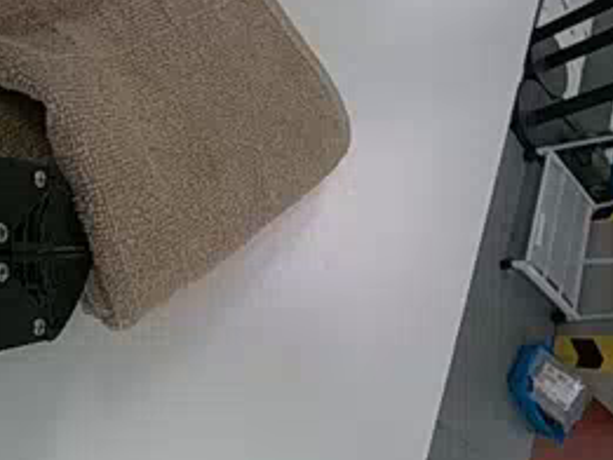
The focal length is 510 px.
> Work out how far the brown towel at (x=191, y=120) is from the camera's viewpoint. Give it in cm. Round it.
24 centimeters.
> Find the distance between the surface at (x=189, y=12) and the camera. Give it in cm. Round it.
26 centimeters.
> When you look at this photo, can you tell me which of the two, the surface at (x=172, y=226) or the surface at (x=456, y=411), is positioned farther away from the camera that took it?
The surface at (x=456, y=411).
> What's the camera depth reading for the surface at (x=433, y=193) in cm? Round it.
39 centimeters.
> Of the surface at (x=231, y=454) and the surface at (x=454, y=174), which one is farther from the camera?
The surface at (x=454, y=174).
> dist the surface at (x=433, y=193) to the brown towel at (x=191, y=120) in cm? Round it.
21 centimeters.
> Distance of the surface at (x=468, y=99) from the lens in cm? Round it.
44 centimeters.
